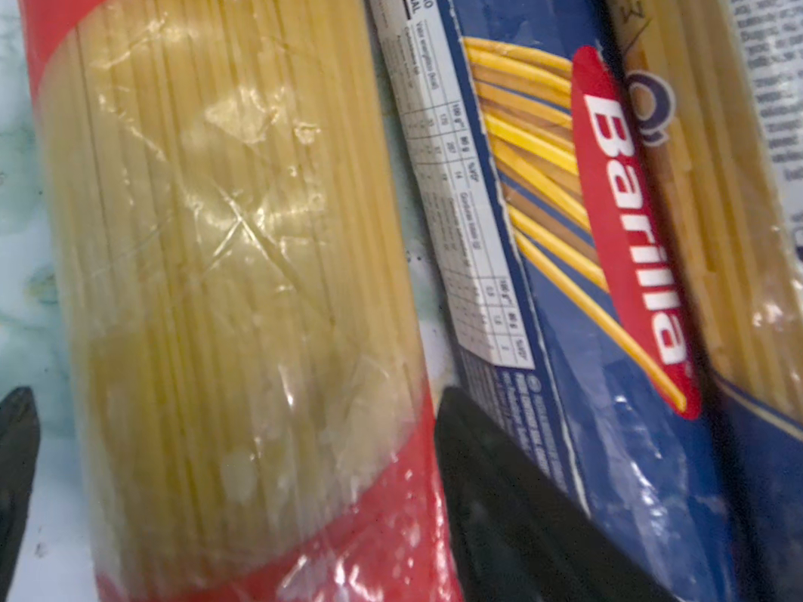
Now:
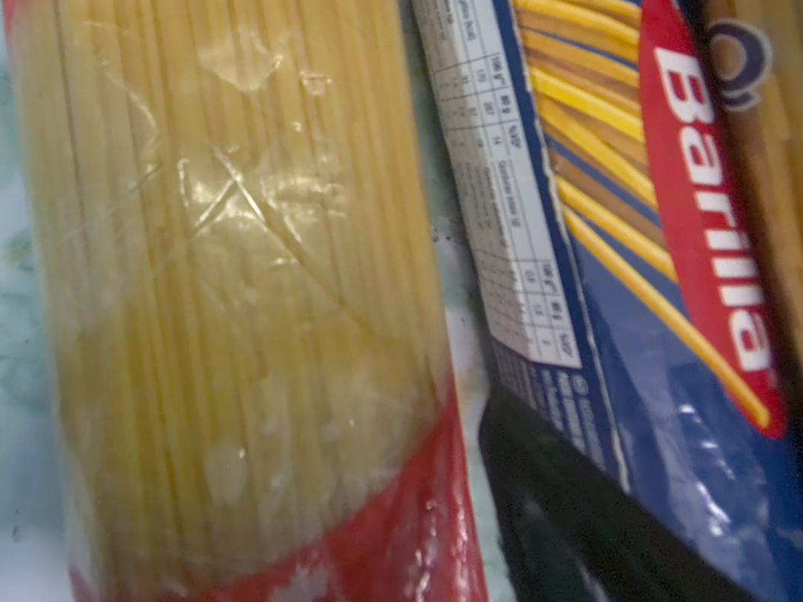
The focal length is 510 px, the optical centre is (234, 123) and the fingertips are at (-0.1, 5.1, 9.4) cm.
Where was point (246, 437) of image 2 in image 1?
[255, 444]
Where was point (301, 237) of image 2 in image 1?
[297, 266]
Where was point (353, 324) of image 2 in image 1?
[343, 340]
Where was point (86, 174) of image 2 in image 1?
[112, 220]
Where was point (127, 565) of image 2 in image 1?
[155, 563]
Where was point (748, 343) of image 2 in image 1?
[667, 340]
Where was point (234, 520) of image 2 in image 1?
[247, 518]
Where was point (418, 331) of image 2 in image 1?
[397, 344]
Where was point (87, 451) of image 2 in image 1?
[116, 464]
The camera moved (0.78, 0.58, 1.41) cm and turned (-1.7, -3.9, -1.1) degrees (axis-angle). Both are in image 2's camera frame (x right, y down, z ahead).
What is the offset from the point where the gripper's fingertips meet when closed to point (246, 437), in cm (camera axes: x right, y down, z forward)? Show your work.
In image 1: (255, 444)
Lens distortion: small
Without the rotation = (255, 444) rotated by (1.7, 3.9, 1.1) degrees = (283, 425)
Shift in x = 283 - 246 = 37 px
Pixels from centre = 283 - 234 = 49 px
Depth = (focal length * move right - pixels from centre * move ahead) / shift = (510 * 0.78 - 49 * 1.41) / 37 = (397.8 - 69.09) / 37 = 328.71 / 37 = 8.9 cm
Right of the camera ~ 0.2 cm
Down from the camera ~ 5.2 cm
Offset = (right, down, depth) - fingertips = (0.2, 5.2, 8.9) - (-0.1, 5.1, 9.4) = (0.3, 0.1, -0.5) cm
Between the fingers? yes
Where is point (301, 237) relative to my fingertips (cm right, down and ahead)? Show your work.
In image 1: (297, 266)
Lens distortion: small
Without the rotation = (297, 266) rotated by (1.7, 3.9, 1.1) degrees = (329, 253)
Shift in x = 329 - 301 = 28 px
Pixels from centre = 329 - 234 = 95 px
Depth = (focal length * move right - pixels from centre * move ahead) / shift = (510 * 0.78 - 95 * 1.41) / 28 = (397.8 - 133.95) / 28 = 263.85 / 28 = 9.4 cm
Right of the camera = (x - centre x) * depth / focal length = (301 - 234) * 9.4 / 510 = 1.2 cm
Down from the camera = (y - centre y) * depth / focal length = (237 - 123) * 9.4 / 510 = 2.1 cm
Offset = (right, down, depth) - fingertips = (1.2, 2.1, 9.4) - (-0.1, 5.1, 9.4) = (1.3, -3.0, 0.0) cm
Between the fingers? no
